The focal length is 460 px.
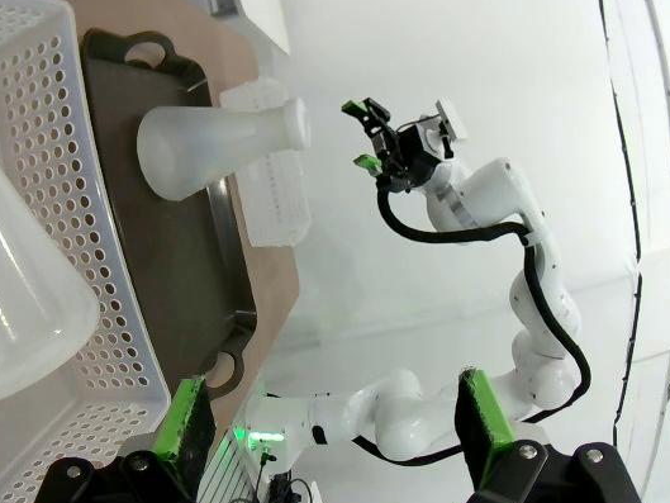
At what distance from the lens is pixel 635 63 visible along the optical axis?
145.8 cm

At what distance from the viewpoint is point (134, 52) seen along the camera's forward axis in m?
0.439

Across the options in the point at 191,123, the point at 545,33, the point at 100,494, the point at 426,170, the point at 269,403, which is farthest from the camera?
the point at 545,33

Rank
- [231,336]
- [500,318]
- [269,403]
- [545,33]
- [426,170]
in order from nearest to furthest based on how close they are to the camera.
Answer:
[231,336], [426,170], [269,403], [545,33], [500,318]

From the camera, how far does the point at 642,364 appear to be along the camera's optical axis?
1.824 metres

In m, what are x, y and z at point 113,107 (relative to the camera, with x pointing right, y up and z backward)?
(-0.215, 0.140, -0.396)

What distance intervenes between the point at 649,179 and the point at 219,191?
5.797 feet

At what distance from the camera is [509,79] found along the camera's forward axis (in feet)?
4.943

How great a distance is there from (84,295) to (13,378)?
0.215 ft

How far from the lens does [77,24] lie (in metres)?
0.344

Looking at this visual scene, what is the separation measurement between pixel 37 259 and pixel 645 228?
2.066 metres

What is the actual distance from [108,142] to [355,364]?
1673mm

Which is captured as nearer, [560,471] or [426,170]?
[560,471]

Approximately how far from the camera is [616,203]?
1629mm

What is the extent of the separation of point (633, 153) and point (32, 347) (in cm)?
198.7

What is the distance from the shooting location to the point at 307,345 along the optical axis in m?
1.911

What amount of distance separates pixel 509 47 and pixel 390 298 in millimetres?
1067

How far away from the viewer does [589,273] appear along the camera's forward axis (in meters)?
1.722

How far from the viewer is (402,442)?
0.934 m

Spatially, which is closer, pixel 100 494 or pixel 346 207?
pixel 100 494

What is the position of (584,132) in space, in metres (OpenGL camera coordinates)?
(0.963, 0.452, -1.551)

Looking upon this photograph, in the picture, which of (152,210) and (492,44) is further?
(492,44)

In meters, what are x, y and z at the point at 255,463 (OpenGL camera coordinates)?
(-0.194, -0.524, -1.045)
